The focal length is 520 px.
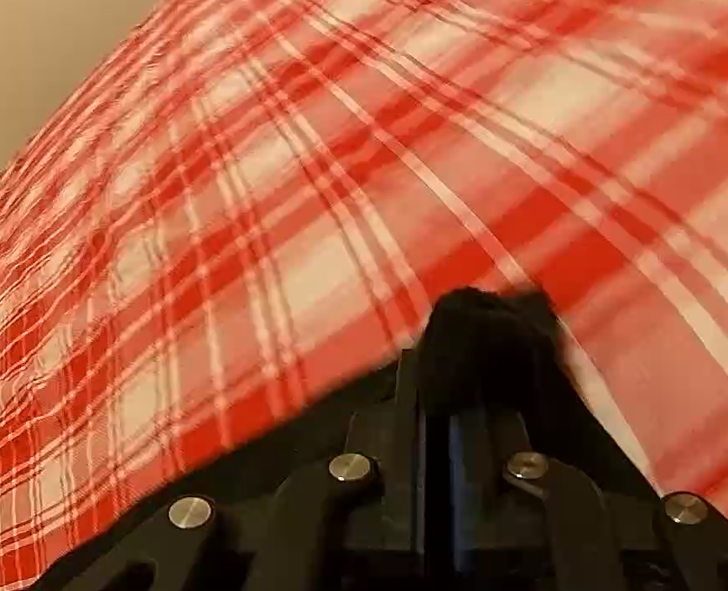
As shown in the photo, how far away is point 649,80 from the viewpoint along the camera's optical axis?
0.208 meters

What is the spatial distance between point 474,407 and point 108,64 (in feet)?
4.441

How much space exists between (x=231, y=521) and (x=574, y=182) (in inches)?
7.63

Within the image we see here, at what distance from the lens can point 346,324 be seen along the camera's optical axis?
25.2 cm

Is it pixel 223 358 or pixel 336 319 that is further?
pixel 223 358

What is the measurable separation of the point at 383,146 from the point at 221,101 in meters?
0.280

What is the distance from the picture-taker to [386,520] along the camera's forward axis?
7.5 centimetres

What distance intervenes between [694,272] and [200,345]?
0.284m

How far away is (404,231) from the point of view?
0.867ft

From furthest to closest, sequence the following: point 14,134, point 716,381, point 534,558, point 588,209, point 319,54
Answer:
point 14,134
point 319,54
point 588,209
point 716,381
point 534,558

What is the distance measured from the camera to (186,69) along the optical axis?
663 mm

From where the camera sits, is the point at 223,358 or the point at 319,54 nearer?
the point at 223,358

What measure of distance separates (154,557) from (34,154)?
4.428 feet

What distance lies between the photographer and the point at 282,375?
0.856ft

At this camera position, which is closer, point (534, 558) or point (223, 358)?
point (534, 558)

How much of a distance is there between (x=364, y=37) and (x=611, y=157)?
12.26 inches

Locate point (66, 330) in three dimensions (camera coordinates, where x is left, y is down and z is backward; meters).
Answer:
(0.320, 0.047, -0.488)

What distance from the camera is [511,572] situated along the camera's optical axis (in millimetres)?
69

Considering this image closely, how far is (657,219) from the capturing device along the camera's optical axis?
0.167 metres

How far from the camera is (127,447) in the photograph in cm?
32.5

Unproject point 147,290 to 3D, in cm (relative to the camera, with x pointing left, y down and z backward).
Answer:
(18.5, 0.0, -41.3)

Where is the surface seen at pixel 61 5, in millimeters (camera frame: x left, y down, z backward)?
(1316, -1133, -1628)

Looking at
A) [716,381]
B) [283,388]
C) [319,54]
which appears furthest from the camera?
[319,54]
